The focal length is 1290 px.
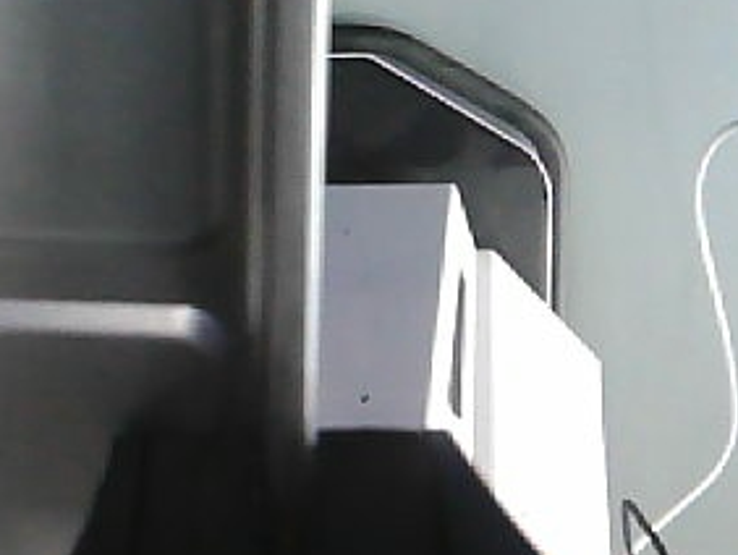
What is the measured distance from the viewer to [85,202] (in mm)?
122

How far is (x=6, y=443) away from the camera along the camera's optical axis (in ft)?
0.424

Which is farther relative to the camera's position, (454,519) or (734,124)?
(734,124)

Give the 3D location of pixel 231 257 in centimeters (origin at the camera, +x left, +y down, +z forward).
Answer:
(1.3, -0.2, 12.2)

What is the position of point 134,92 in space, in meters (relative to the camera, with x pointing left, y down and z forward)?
(0.022, -0.017, 0.118)

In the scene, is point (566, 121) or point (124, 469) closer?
point (124, 469)

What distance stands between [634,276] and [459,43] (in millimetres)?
230

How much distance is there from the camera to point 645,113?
981 mm

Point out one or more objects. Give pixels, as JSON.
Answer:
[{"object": "white cable", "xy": [726, 346]}]

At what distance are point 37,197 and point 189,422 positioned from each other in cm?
2.6

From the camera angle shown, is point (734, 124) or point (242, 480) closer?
point (242, 480)

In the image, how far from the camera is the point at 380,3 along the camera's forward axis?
1.072m

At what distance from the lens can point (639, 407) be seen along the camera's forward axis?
114.2cm

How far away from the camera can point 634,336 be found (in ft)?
3.534

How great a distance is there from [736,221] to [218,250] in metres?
0.932

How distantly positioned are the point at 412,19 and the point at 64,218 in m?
0.947

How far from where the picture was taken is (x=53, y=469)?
0.131m

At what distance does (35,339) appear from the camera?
12.4 cm
